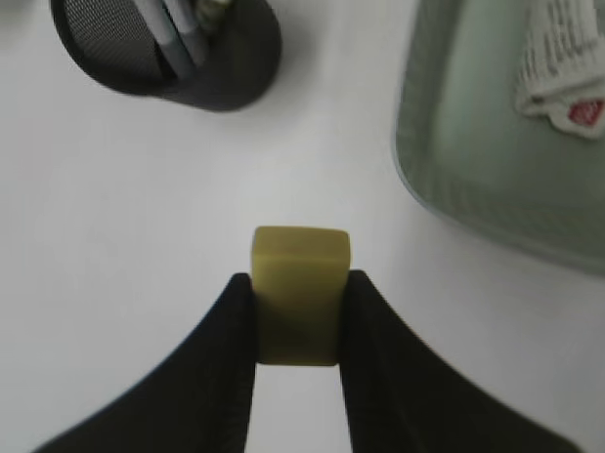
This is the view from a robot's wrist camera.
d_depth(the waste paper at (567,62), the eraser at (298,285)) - 124 millimetres
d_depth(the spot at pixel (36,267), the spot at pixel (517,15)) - 74 millimetres
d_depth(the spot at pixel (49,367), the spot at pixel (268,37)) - 86 millimetres
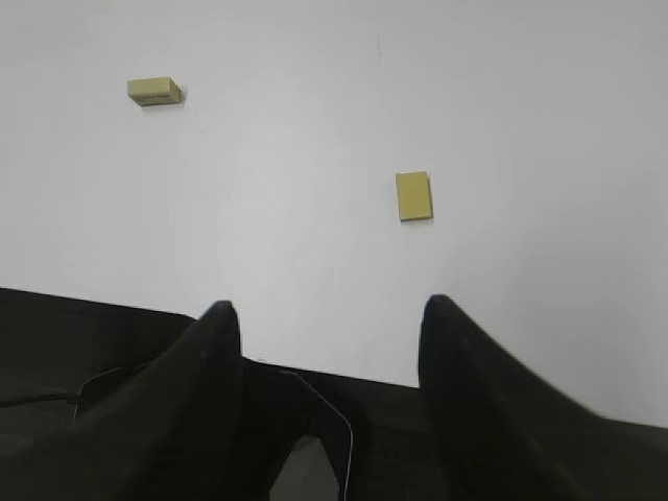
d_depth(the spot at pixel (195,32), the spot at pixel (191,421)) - 308 millimetres
